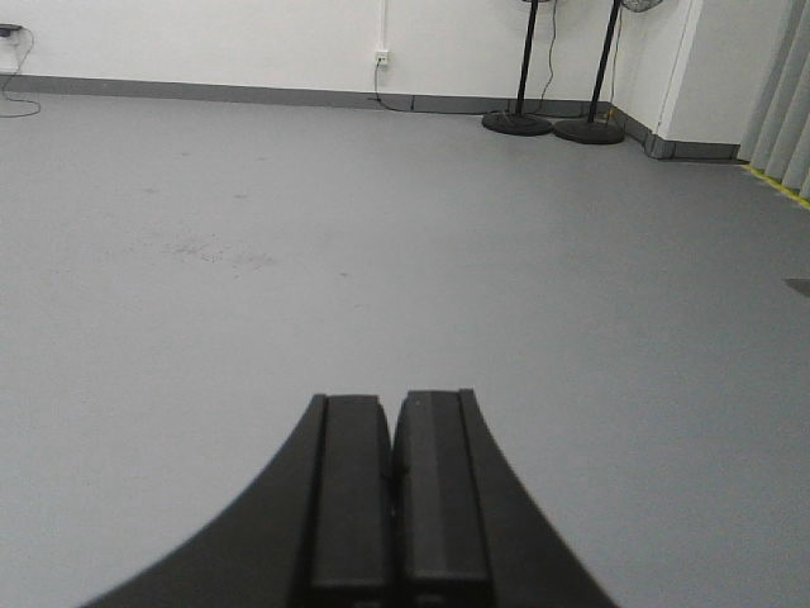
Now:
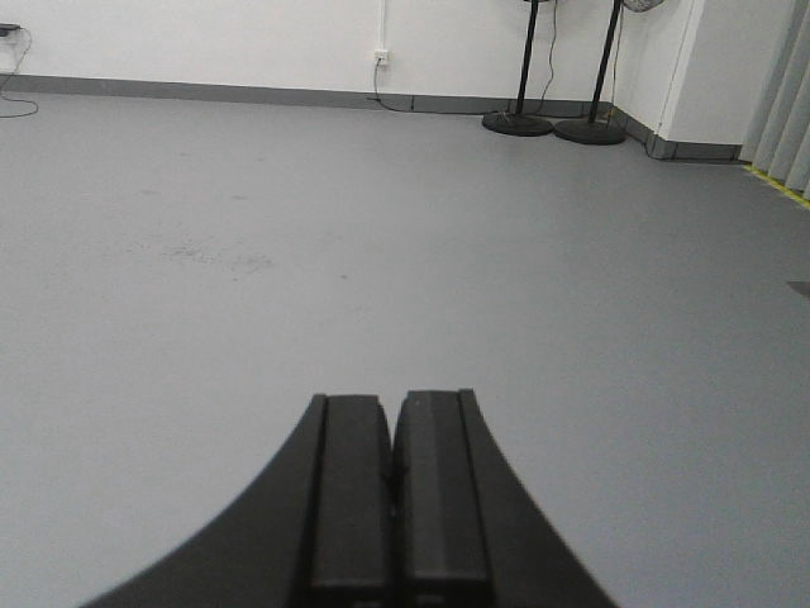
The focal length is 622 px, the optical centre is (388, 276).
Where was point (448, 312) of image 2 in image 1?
[447, 309]
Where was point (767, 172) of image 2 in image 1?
[764, 171]
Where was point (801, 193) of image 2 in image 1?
[798, 191]
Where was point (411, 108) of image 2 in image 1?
[412, 108]
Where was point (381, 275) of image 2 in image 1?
[381, 273]
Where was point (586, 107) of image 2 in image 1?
[585, 106]
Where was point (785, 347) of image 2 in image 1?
[781, 344]
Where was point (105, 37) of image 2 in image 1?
[107, 37]
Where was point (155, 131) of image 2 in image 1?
[156, 130]
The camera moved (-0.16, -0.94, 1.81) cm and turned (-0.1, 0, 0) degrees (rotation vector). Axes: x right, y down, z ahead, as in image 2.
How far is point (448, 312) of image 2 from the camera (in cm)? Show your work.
Same point in image 1: (447, 309)
Lens distortion: small
With the camera's turn undone = (447, 309) rotated by (0.1, 0, 0) degrees = (447, 308)
Shift in y = 308 - 312 = -4 px, too small to triangulate
Depth ≈ 176.9 cm
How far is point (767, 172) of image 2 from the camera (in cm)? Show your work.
Same point in image 1: (764, 171)
Lens distortion: small
With the camera's turn undone = (764, 171) rotated by (0.1, 0, 0) degrees = (764, 170)
Shift in x = 764 - 767 = -3 px, too small to triangulate
Depth ≈ 287.1 cm
